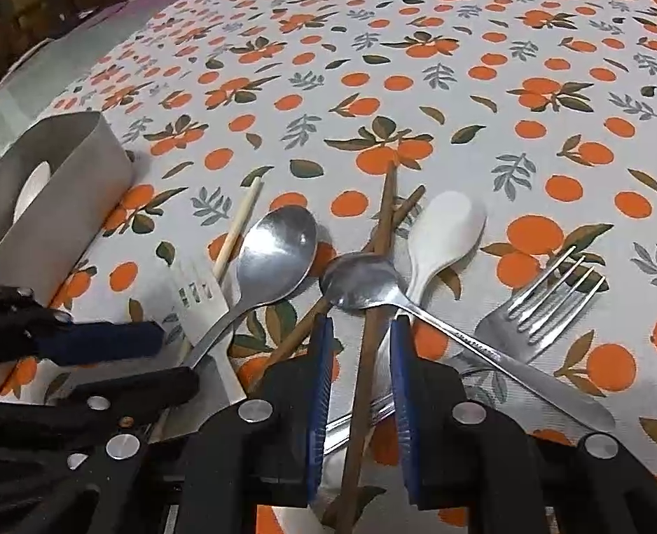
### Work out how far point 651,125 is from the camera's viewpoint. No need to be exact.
21 cm

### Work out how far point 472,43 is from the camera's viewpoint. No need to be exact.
31 cm

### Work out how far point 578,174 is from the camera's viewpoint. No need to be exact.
20 cm

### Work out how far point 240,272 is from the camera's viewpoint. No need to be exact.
21 cm

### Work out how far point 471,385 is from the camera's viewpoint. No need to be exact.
15 cm

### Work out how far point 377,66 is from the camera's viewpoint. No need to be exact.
31 cm

